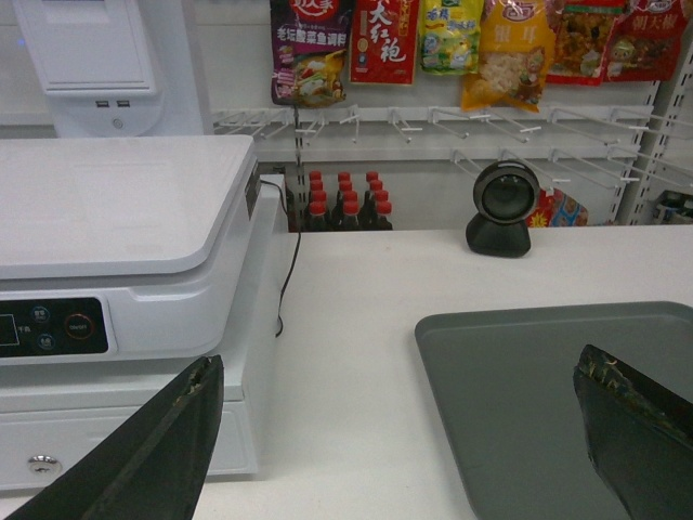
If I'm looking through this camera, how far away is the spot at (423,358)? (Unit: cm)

45.1

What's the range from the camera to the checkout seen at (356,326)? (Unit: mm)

510

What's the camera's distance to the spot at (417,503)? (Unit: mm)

325

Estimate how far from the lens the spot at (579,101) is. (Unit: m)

1.062

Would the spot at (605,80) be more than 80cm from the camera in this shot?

yes

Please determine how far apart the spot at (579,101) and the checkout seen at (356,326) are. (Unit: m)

0.907

